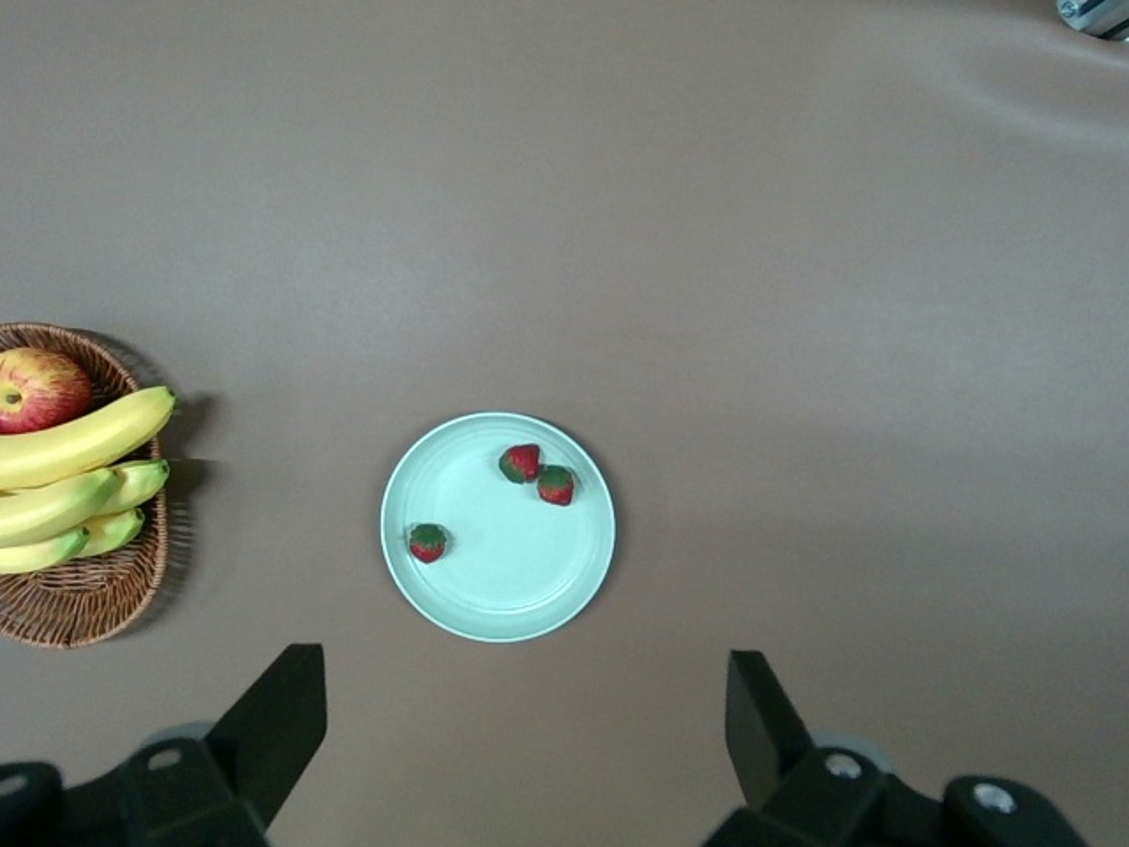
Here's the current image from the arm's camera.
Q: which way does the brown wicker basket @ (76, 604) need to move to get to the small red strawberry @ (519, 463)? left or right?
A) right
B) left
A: A
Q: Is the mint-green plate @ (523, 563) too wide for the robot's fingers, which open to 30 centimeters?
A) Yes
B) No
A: B
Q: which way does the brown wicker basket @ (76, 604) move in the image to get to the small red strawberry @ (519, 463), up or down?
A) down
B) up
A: B
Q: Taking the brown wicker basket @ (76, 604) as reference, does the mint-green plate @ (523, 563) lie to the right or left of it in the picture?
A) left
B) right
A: B
